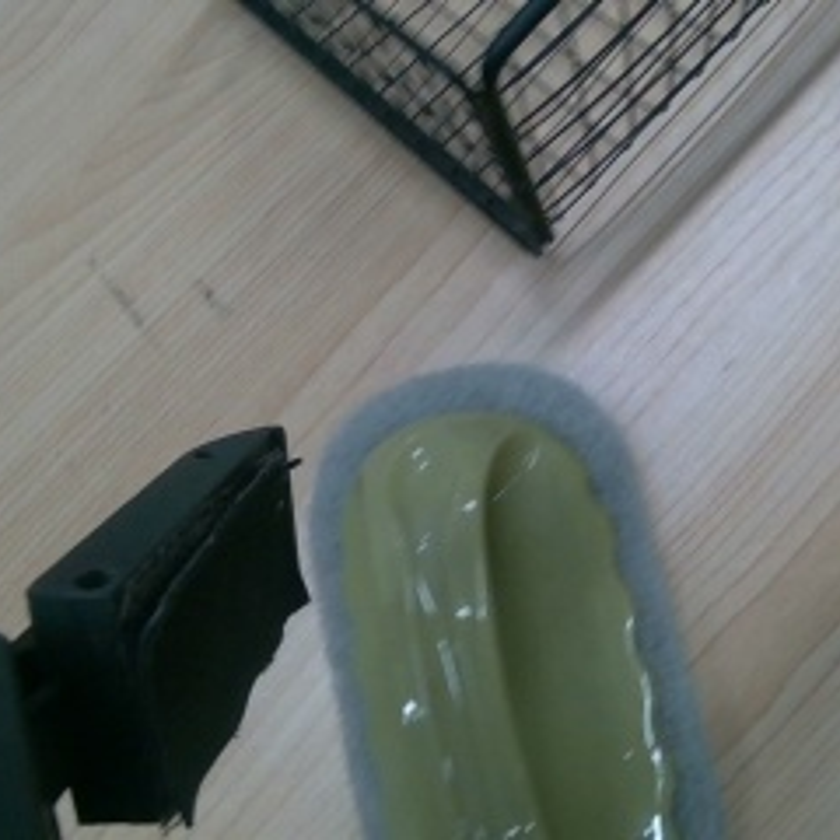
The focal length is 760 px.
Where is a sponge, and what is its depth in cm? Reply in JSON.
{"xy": [519, 705], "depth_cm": 14.8}
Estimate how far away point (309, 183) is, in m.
0.219
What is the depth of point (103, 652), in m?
0.063
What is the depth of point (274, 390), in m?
0.211
